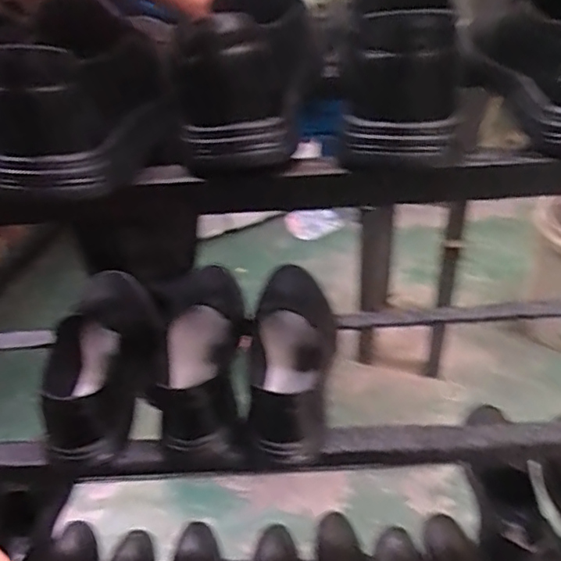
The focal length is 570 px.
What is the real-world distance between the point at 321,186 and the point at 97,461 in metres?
0.355

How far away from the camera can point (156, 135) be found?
39.2 centimetres

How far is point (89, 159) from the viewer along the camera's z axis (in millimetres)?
345

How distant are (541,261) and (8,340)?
1277mm

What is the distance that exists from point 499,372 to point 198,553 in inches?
35.96

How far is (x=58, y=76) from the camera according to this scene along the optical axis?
325mm

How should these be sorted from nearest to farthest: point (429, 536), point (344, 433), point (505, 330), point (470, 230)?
point (344, 433), point (429, 536), point (505, 330), point (470, 230)

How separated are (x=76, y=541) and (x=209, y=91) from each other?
0.987 m

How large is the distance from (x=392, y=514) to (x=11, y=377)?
1.043 metres

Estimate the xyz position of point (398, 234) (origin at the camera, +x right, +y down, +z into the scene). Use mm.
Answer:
(379, -147, 1831)

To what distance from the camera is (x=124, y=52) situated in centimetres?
36.0

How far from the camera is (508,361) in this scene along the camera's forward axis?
1514 mm

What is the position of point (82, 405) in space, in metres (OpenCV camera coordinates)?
(-0.181, 0.114, 0.517)

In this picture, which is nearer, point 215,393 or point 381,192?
point 381,192

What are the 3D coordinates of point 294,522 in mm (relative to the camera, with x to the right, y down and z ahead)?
(28, 502, 1178)

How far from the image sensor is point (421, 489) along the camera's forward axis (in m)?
1.284

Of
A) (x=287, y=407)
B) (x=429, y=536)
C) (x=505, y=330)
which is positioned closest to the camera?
(x=287, y=407)

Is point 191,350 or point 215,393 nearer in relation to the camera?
point 215,393

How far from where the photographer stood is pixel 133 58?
37.0cm

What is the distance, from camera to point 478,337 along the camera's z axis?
148.1 cm

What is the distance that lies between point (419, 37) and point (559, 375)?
1406mm

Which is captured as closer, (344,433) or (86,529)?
(344,433)

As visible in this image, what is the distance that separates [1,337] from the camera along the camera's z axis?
708 millimetres
